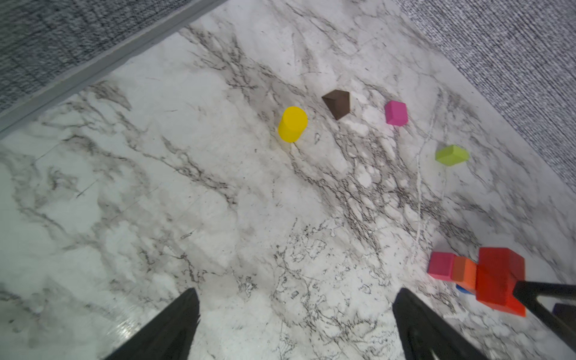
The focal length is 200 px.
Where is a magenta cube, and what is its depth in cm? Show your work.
Location: (394, 109)
Endpoints: (385, 114), (407, 112)
Size in pixels = √((407 - 385)² + (114 - 112)²) = 22 px
Physical size ≈ 3.3 cm
Distance = focal length · physical size / size in pixels = 200 · 3.3 / 22 = 30.0 cm
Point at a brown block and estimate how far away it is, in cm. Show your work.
Location: (337, 99)
Endpoints: (333, 91), (347, 113)
Size in pixels = √((347 - 333)² + (113 - 91)²) = 26 px
Physical size ≈ 3.6 cm
Distance = focal length · physical size / size in pixels = 200 · 3.6 / 26 = 27.7 cm
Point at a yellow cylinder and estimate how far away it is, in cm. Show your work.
Location: (292, 125)
Endpoints: (281, 119), (303, 130)
Size in pixels = √((303 - 281)² + (130 - 119)²) = 25 px
Physical size ≈ 2.7 cm
Distance = focal length · physical size / size in pixels = 200 · 2.7 / 25 = 21.6 cm
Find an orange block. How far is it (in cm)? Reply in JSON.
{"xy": [465, 266], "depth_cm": 23.9}
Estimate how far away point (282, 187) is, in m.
0.24
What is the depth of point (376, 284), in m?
0.25
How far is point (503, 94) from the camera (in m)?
0.43
